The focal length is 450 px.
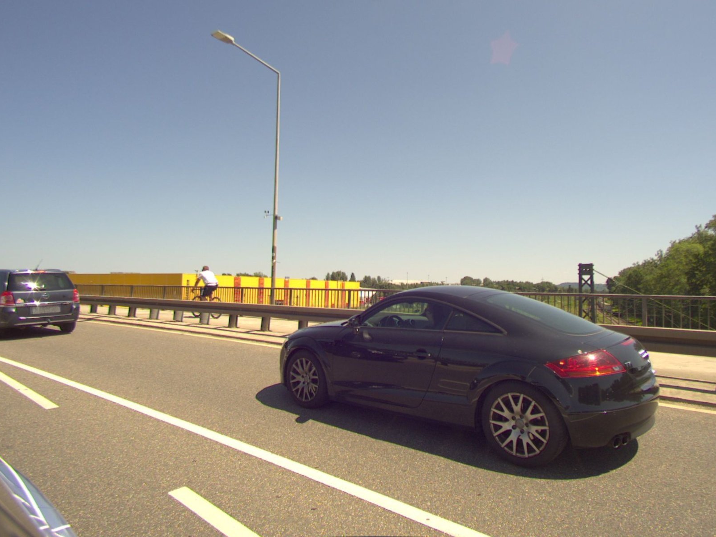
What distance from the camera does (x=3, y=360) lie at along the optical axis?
8247mm

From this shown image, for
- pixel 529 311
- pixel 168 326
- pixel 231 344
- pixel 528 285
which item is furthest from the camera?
pixel 168 326

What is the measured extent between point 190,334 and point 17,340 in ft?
12.4

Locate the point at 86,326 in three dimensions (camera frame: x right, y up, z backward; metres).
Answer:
(-6.79, -1.41, -11.55)

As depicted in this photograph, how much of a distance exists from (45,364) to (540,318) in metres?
8.08

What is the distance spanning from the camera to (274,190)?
51.4ft

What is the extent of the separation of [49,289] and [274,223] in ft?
22.4

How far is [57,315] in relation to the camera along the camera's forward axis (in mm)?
10615

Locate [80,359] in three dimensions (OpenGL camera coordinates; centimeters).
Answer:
(-502, -160, -835)

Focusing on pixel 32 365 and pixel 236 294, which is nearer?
pixel 32 365

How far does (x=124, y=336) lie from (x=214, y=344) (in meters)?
2.98

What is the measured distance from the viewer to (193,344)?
393 inches

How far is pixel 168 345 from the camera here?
9.74 metres

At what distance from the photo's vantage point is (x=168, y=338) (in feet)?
35.4

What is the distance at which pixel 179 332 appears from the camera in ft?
39.0

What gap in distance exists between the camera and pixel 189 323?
13636 mm

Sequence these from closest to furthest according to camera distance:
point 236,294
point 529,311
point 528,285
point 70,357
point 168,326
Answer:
1. point 529,311
2. point 528,285
3. point 70,357
4. point 168,326
5. point 236,294

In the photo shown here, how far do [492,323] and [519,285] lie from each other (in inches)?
19.5

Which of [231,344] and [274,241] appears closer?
[231,344]

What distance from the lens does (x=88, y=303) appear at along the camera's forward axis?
1119 centimetres

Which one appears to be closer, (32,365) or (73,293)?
(32,365)

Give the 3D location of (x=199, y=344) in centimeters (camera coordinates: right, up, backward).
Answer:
(-339, -159, -976)

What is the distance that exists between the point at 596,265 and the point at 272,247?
10.1m
